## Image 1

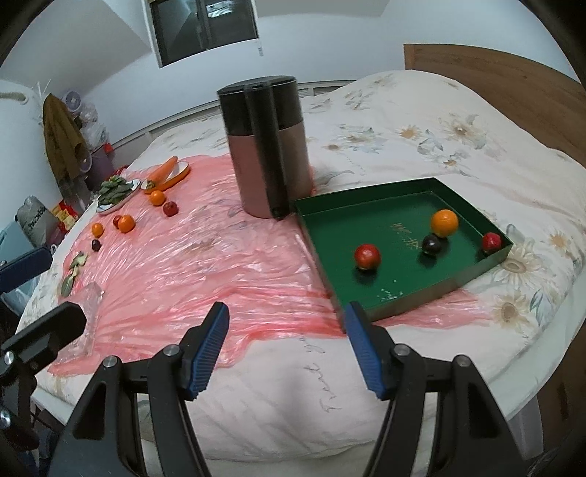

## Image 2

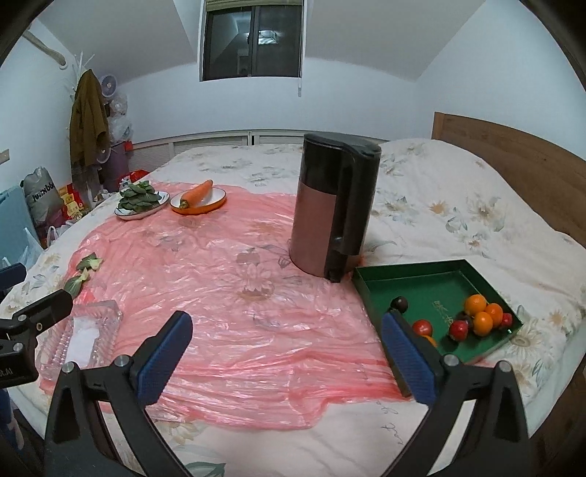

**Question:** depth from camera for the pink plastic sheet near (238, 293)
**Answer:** Roughly 13.0 inches

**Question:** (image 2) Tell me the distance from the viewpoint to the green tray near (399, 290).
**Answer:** Roughly 13.9 inches

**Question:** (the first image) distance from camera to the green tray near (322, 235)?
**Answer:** Roughly 12.9 inches

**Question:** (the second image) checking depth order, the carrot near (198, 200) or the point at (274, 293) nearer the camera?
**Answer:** The point at (274, 293)

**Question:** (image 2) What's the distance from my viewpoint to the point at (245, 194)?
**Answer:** Roughly 26.0 inches

